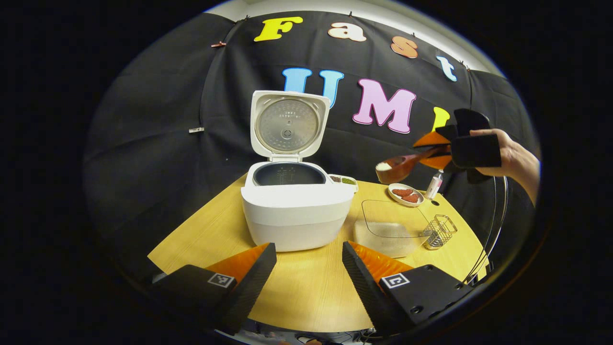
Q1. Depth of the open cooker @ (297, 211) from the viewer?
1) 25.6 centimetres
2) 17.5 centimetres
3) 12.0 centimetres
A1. 1

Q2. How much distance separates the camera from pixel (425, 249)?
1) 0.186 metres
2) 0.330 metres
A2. 2

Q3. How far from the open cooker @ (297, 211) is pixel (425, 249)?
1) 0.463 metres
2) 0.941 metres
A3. 1

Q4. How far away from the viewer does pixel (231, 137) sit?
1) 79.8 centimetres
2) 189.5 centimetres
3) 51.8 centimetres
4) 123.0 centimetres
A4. 1

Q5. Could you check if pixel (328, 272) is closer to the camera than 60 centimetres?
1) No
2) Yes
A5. 2

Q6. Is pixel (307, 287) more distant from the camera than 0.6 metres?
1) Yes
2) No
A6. 2

